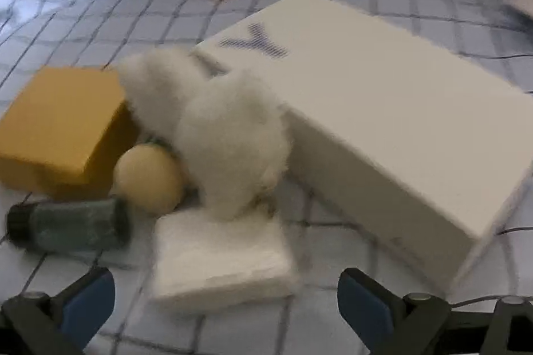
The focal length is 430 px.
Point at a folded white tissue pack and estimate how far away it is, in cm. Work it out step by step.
Position in the image: (225, 256)
Edges: (153, 261), (295, 259)
Apparent span = √((295 - 153)² + (261 - 259)²) = 142 px
Real span ≈ 6.0 cm
Depth = focal length × real span / apparent span = 430 × 6.0 / 142 = 18.2 cm
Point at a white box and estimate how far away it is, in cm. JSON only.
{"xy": [407, 135], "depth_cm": 16.7}
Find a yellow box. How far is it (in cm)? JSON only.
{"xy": [63, 130], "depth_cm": 23.8}
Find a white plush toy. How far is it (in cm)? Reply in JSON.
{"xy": [225, 130], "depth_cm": 16.0}
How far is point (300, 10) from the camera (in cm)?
24.6
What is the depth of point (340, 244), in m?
0.197
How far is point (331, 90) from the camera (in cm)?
19.3
